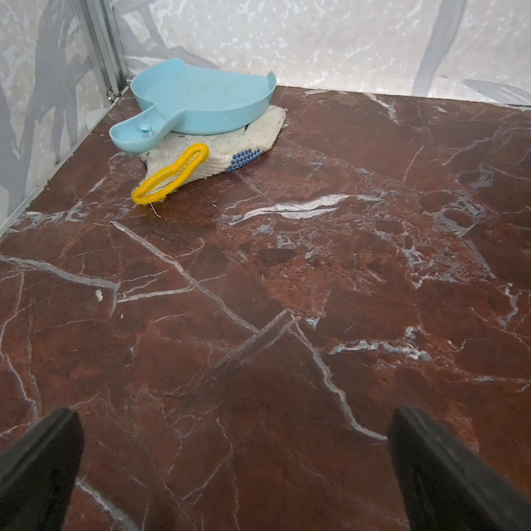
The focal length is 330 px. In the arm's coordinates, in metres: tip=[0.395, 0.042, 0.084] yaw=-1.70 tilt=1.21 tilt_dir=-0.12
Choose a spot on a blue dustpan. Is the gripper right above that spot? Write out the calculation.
Blue dustpan: at (199, 99)
Spot straight below the gripper: (240, 473)
Offset right in the image ≈ -0.038 m
Offset up in the image ≈ 0.313 m
Image right, in the arm's axes = (cos(yaw), sin(yaw)) = (cos(-1.70), sin(-1.70)) = (-0.129, -0.992)
Image up, in the arm's axes = (-sin(yaw), cos(yaw)) = (0.992, -0.129)
Move = offset right * image right + offset up * image up = -0.038 * (-0.129, -0.992) + 0.313 * (0.992, -0.129) = (0.315, -0.003) m
Target = tip + move = (0.395, 0.042) + (0.315, -0.003) = (0.710, 0.039) m
Length of the move = sqrt(0.315^2 + (-0.003)^2) = 0.315 m
Lined up (within 0.02 m)? 0.315 >= 0.02, so no
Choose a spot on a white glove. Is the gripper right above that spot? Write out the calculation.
White glove: at (224, 152)
Spot straight below the gripper: (240, 473)
Offset right in the image ≈ -0.009 m
Offset up in the image ≈ 0.226 m
Image right, in the arm's axes = (cos(yaw), sin(yaw)) = (cos(-1.70), sin(-1.70)) = (-0.129, -0.992)
Image up, in the arm's axes = (-sin(yaw), cos(yaw)) = (0.992, -0.129)
Move = offset right * image right + offset up * image up = -0.009 * (-0.129, -0.992) + 0.226 * (0.992, -0.129) = (0.225, -0.020) m
Target = tip + move = (0.395, 0.042) + (0.225, -0.020) = (0.620, 0.022) m
Length of the move = sqrt(0.225^2 + (-0.020)^2) = 0.226 m
Lined up (within 0.02 m)? 0.226 >= 0.02, so no
